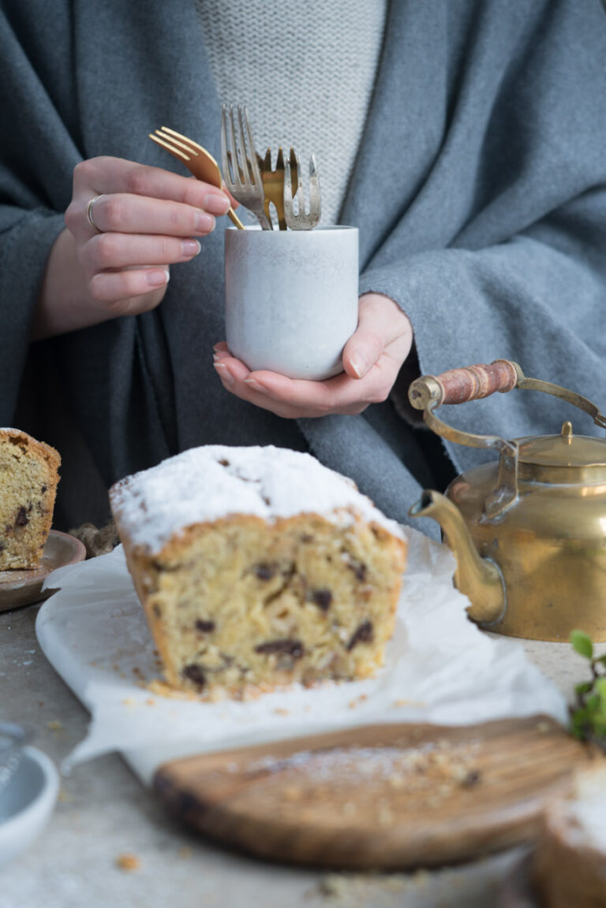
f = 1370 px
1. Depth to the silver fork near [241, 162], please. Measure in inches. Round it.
~33 inches
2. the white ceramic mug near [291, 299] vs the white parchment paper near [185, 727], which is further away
The white ceramic mug
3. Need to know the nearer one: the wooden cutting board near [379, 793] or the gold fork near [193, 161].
The wooden cutting board
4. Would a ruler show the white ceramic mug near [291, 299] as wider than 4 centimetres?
Yes
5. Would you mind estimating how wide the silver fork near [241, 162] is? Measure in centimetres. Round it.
~2 centimetres
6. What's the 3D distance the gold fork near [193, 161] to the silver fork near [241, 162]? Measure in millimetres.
~39 millimetres
